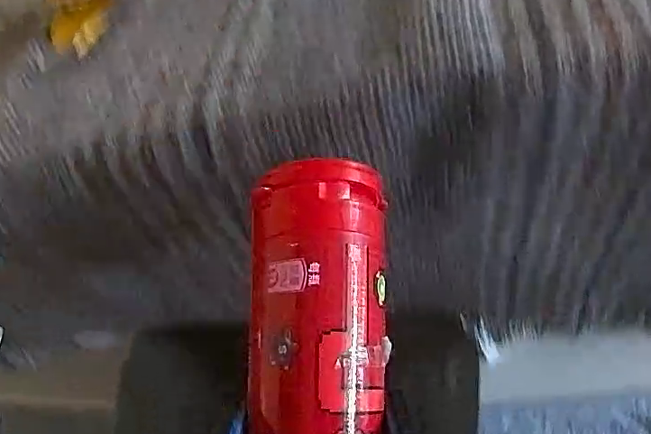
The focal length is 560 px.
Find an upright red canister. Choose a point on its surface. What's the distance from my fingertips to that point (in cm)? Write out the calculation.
Where the fingertips would meet: pixel (311, 430), depth ~ 12.9 cm
Upright red canister: pixel (317, 370), depth ~ 9.7 cm
Forward = object depth - fingertip depth = 9.7 - 12.9 = -3.2 cm
Right of the fingertips ~ 0.1 cm
Down from the fingertips ~ -2.0 cm
Straight-line distance = sqrt(forward**2 + right**2 + down**2) = sqrt((-3.2)**2 + 0.1**2 + (-2.0)**2) = 3.8 cm
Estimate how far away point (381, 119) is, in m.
0.118
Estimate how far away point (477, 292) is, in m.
0.187
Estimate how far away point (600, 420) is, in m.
0.404
